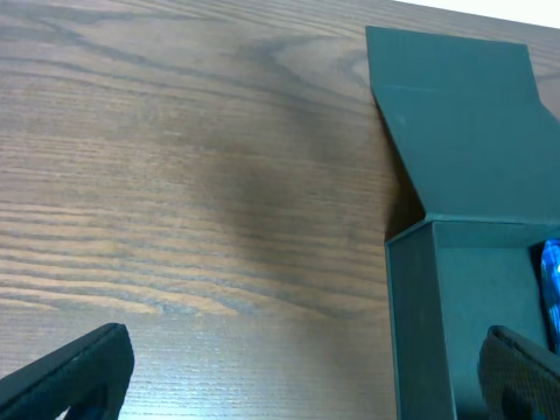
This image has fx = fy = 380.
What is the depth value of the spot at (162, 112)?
About 35.2 cm.
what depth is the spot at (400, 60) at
About 40.1 cm.
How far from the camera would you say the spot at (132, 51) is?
About 36.7 cm.
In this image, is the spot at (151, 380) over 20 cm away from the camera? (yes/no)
Yes.
